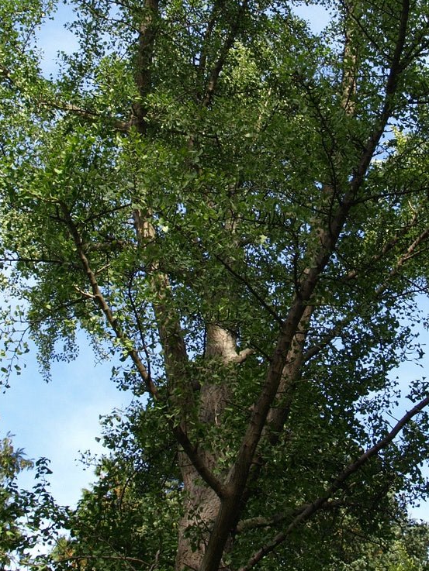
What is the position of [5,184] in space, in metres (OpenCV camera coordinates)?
(-1.42, -0.70, 5.60)

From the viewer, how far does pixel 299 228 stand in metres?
6.35

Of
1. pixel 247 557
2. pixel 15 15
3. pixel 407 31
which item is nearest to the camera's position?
pixel 407 31

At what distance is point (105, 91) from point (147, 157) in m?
2.35

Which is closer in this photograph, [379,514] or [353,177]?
[353,177]

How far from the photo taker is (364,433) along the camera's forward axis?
776cm

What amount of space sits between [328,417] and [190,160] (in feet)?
8.64

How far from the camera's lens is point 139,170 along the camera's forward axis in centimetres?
610

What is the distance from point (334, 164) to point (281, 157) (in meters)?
0.47

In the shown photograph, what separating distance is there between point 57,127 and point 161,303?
1584mm

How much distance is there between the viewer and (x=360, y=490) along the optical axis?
6810 mm

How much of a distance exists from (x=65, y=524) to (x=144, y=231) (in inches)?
104

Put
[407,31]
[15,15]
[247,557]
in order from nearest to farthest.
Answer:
1. [407,31]
2. [247,557]
3. [15,15]

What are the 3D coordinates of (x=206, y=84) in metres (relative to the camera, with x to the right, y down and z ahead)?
(-0.09, -2.34, 9.39)

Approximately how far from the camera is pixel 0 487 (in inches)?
386

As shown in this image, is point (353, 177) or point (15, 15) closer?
point (353, 177)

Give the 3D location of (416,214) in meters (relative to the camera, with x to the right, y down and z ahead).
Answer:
(1.64, -0.57, 6.60)

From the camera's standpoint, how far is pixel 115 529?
297 inches

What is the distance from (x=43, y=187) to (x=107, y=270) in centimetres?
96

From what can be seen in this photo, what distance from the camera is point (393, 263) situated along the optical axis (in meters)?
6.86

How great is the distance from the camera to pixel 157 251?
6142 mm

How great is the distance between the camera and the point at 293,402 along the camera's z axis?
702cm

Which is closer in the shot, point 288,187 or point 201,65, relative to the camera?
point 288,187
